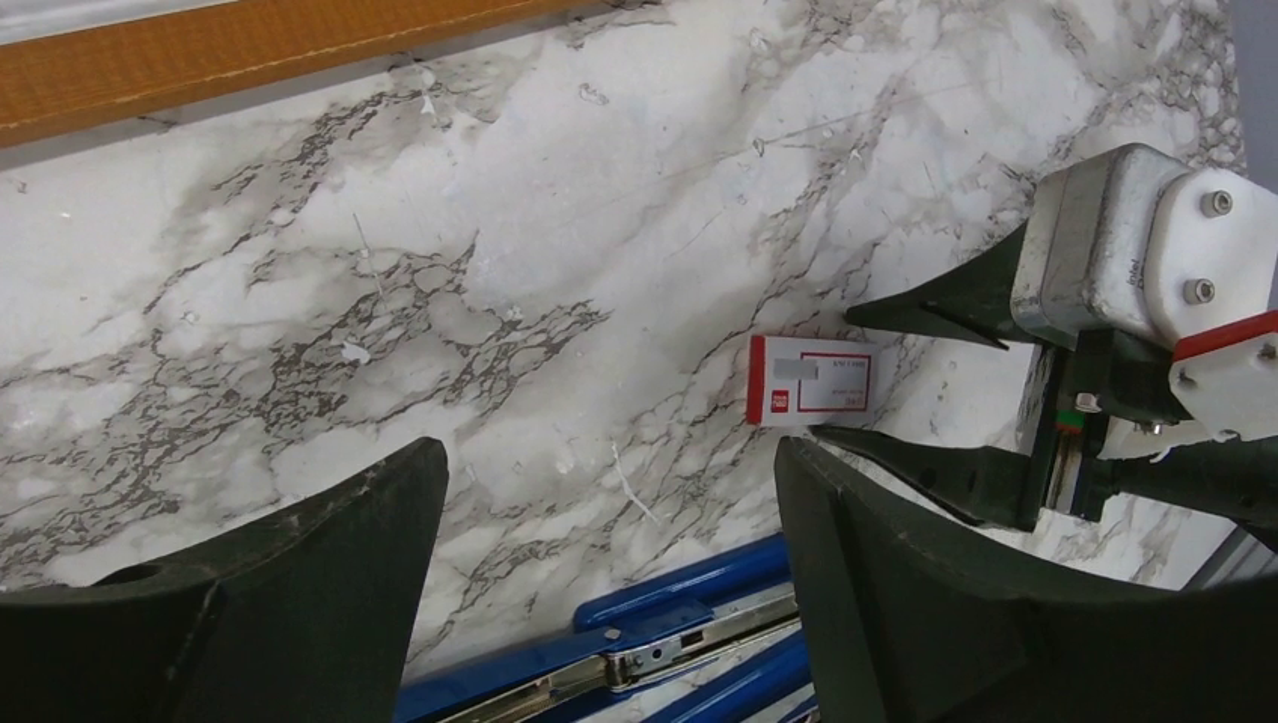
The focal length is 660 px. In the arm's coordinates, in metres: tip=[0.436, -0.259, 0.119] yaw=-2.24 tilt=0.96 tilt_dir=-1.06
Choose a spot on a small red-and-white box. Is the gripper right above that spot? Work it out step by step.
Small red-and-white box: at (810, 372)
Spot straight below the gripper: (492, 417)
Offset right in the image ~ 0.143 m
Offset up in the image ~ 0.015 m
Image right, in the arm's axes = (cos(yaw), sin(yaw)) = (cos(-2.24), sin(-2.24)) = (-0.620, -0.784)
Image up, in the arm's axes = (-sin(yaw), cos(yaw)) = (0.784, -0.620)
Move = offset right * image right + offset up * image up = 0.143 * (-0.620, -0.784) + 0.015 * (0.784, -0.620) = (-0.077, -0.121) m
Goal = tip + move = (0.436, -0.259) + (-0.077, -0.121) = (0.359, -0.380) m
Length of the move = sqrt((-0.077)**2 + (-0.121)**2) = 0.143 m
Lined up (within 0.02 m)? 0.143 >= 0.02, so no
